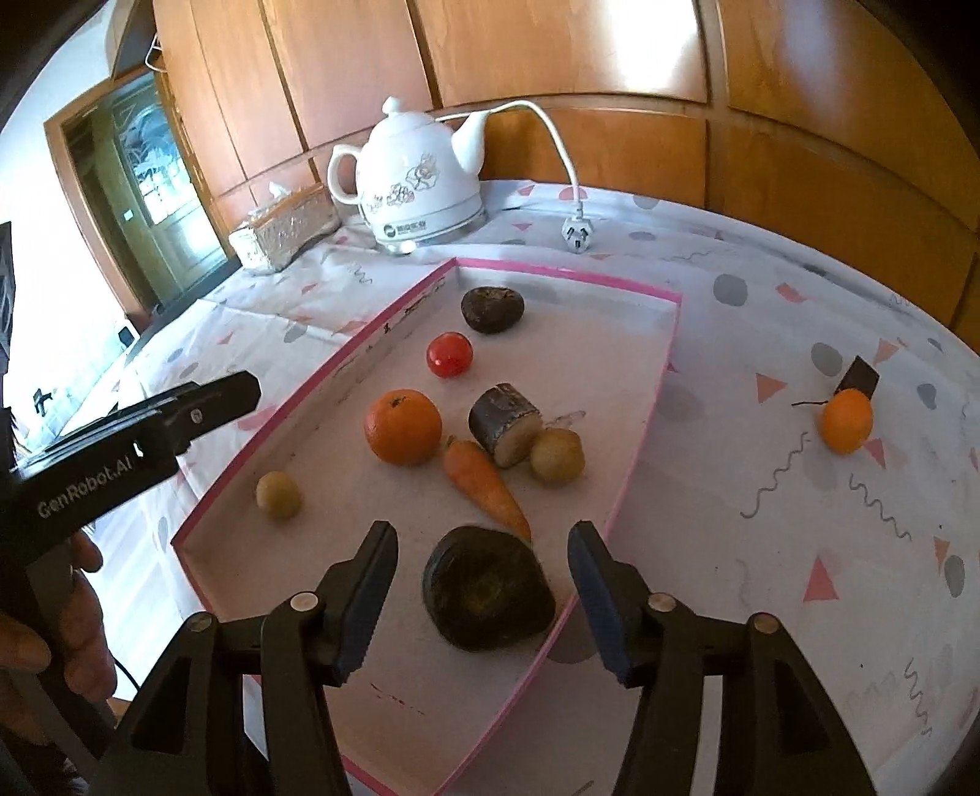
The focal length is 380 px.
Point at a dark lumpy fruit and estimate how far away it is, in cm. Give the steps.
Position in the image: (491, 310)
Edge pixels: (461, 310), (523, 310)
Apparent span = 523 − 461 = 62 px
True span ≈ 4.3 cm
Distance = focal length × true span ÷ apparent span = 380 × 4.3 ÷ 62 = 26.4 cm
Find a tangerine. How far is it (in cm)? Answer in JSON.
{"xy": [403, 424], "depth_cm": 17.5}
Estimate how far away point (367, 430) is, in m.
0.18
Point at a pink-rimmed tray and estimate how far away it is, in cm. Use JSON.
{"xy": [587, 352], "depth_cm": 22.9}
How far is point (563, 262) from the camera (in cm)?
28.7
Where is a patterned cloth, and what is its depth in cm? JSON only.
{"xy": [740, 518], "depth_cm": 14.8}
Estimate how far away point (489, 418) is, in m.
0.17
